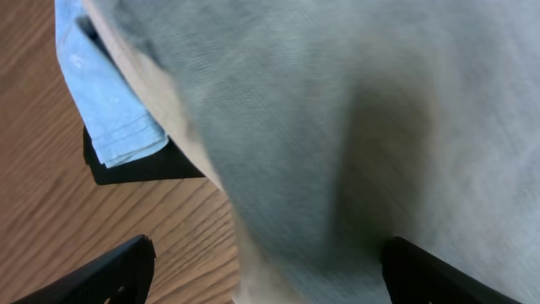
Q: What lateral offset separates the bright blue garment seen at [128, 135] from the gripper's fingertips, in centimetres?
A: 8 cm left
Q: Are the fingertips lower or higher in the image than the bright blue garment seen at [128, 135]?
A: lower
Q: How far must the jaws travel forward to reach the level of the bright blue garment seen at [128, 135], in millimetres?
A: 78 mm
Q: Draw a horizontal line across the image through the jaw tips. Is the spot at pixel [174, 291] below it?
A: yes
